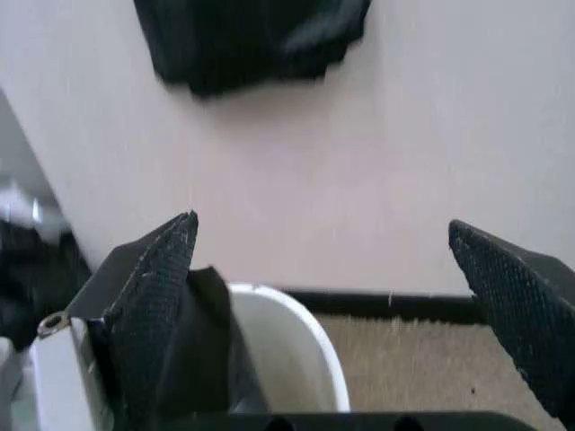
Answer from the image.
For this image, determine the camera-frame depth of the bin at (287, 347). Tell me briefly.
Estimated at 34.2 cm.
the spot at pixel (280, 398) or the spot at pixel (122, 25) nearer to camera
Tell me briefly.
The spot at pixel (280, 398) is nearer the lens.
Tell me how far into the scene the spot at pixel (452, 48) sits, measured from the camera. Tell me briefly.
It's 39.7 cm away.
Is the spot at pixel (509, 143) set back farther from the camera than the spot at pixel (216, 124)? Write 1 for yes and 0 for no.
0
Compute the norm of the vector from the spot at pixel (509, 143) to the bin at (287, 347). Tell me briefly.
Straight line: 39.0 cm.
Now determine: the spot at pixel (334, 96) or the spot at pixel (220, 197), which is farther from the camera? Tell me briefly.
The more distant is the spot at pixel (220, 197).
